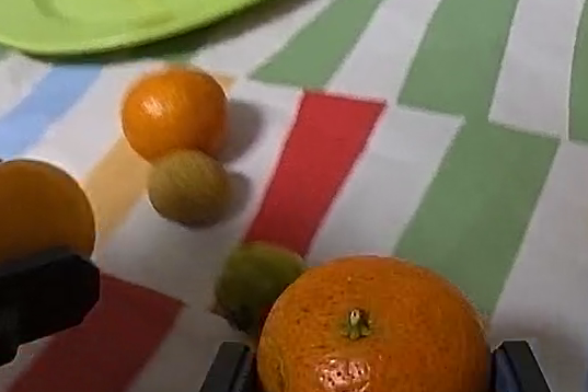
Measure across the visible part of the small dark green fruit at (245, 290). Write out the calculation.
Physical size ~ 2.6 cm
Opposite edges: (226, 320), (277, 245)
Size in pixels = sqrt((277 - 226)**2 + (320 - 245)**2) = 91 px
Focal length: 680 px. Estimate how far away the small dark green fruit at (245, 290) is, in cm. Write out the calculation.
Distance from the camera = focal length * physical size / size in pixels = 680 * 2.6 / 91 = 19.4 cm
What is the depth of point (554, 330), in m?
0.193
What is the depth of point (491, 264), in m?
0.212
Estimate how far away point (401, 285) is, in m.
0.112
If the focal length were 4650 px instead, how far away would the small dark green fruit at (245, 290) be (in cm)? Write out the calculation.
Distance from the camera = focal length * physical size / size in pixels = 4650 * 2.6 / 91 = 132.9 cm
